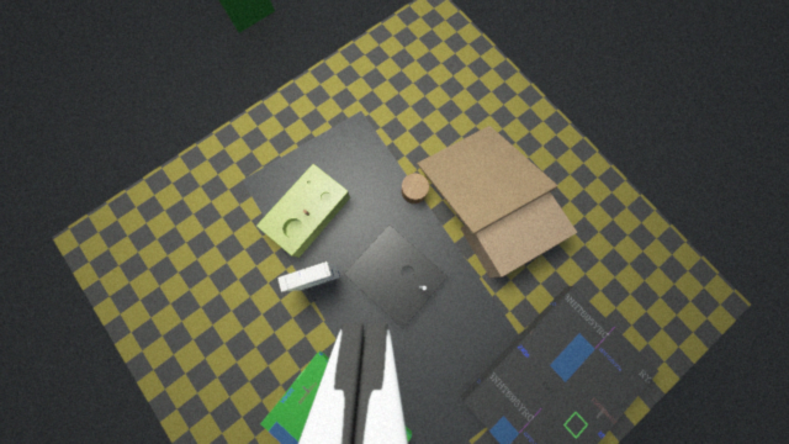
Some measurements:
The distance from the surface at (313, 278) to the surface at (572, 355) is 388mm.
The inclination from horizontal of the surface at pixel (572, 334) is 0 deg.
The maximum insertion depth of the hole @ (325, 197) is 6mm.
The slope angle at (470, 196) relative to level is 22 deg.
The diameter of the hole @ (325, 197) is 17mm.
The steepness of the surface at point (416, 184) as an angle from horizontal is 0 deg.
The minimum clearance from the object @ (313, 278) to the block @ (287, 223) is 32mm.
